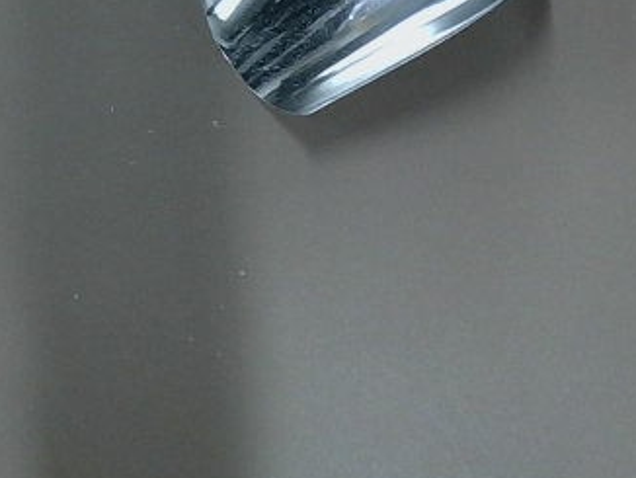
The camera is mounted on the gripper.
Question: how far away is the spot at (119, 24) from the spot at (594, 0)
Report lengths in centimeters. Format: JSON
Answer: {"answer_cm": 19.6}

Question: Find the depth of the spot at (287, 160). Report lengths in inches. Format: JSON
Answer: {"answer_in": 14.7}

